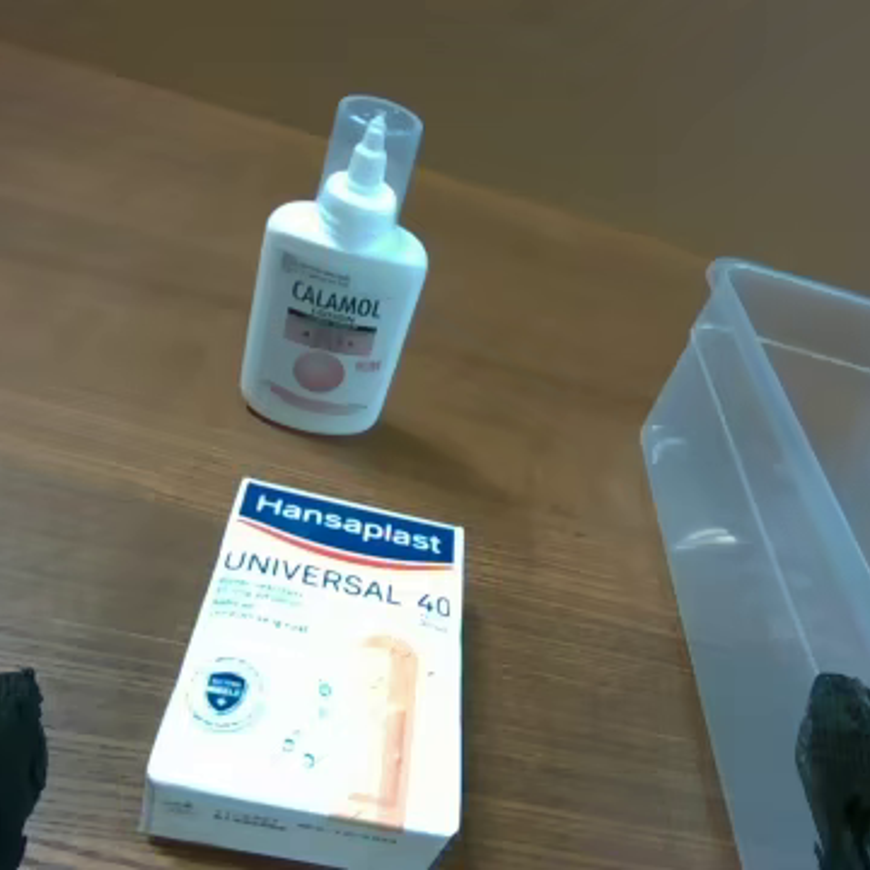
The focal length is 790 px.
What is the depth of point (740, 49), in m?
0.528
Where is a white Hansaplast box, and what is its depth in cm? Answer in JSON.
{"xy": [305, 769], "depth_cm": 20.3}
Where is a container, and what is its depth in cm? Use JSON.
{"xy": [851, 467], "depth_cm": 39.8}
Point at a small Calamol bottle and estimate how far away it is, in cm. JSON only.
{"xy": [341, 262], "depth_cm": 28.7}
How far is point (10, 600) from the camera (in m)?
0.254
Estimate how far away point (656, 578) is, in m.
0.344
